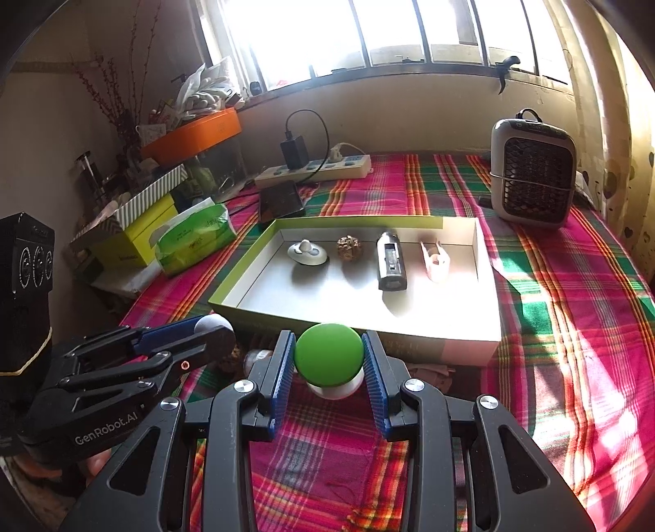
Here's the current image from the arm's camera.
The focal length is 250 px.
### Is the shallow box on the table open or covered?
Open

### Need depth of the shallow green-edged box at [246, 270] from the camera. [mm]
269

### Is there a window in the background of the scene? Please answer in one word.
Yes

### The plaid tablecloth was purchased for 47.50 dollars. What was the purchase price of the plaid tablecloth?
The plaid tablecloth was purchased for 47.50 dollars.

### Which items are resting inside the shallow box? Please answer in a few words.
White knobbed object, round brown object, black-and-silver object, pale pink clip-like object

